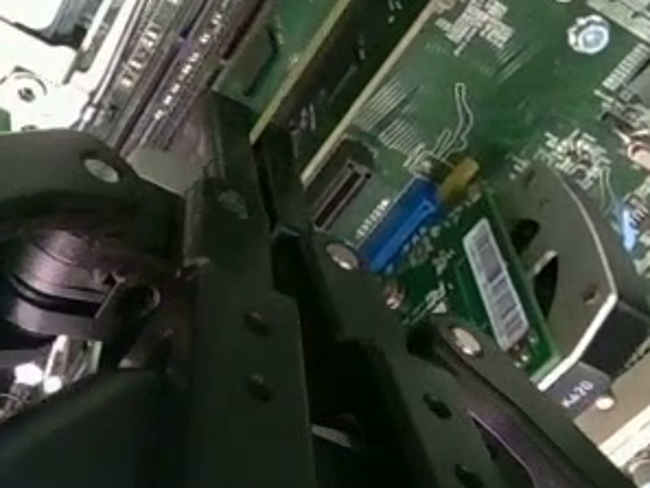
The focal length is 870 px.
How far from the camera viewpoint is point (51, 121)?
192 millimetres

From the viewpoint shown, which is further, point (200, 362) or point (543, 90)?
point (543, 90)

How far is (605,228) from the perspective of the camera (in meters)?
0.164

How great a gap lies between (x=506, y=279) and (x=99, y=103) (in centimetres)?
9.5

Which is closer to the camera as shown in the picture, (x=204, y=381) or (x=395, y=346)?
(x=204, y=381)

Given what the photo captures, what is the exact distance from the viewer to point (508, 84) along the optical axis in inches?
7.72

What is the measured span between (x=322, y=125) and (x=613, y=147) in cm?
7.5

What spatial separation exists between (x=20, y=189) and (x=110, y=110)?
10.0 centimetres

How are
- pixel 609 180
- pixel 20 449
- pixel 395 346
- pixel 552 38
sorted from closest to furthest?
pixel 20 449 → pixel 395 346 → pixel 552 38 → pixel 609 180

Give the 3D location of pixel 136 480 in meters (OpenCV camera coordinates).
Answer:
(-0.016, 0.020, 0.074)

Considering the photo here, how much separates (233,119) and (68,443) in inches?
3.43

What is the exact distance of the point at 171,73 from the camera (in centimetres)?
18.8

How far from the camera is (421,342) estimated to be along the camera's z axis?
123mm

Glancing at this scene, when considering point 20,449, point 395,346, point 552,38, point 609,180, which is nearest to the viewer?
point 20,449

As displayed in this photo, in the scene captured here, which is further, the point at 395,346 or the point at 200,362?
the point at 395,346

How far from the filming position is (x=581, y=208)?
164mm

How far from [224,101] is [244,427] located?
89 millimetres

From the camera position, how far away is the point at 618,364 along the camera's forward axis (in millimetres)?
152

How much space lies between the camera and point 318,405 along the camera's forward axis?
107mm

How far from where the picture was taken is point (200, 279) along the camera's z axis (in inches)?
3.81

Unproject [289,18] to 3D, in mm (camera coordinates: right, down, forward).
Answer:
(-7, -45, 170)

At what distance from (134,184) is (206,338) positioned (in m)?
0.037

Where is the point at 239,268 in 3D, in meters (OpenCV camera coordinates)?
(-0.011, 0.003, 0.109)
